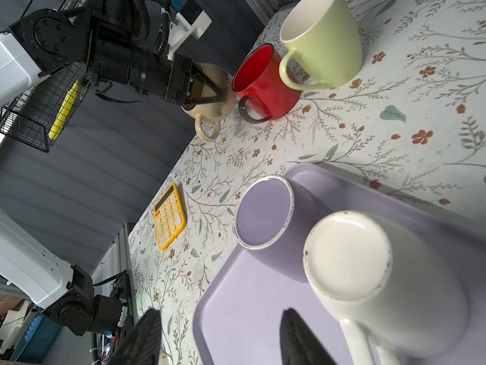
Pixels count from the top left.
- If the camera moved only as far as the white mug at (389, 289) is away, would it still fall short of the beige mug at (210, 113)?
- yes
- If this photo were flipped top-to-bottom, would the beige mug at (210, 113) appear to the left or right of the white mug at (389, 289)?
- left
- Suppose the white mug at (389, 289) and the beige mug at (210, 113) traded spots. Would the white mug at (389, 289) then be farther from the camera than the beige mug at (210, 113)?
- yes
- Once the picture is given a quarter turn to the right, is the white mug at (389, 289) positioned lower or higher than the beige mug at (210, 113)?
- lower
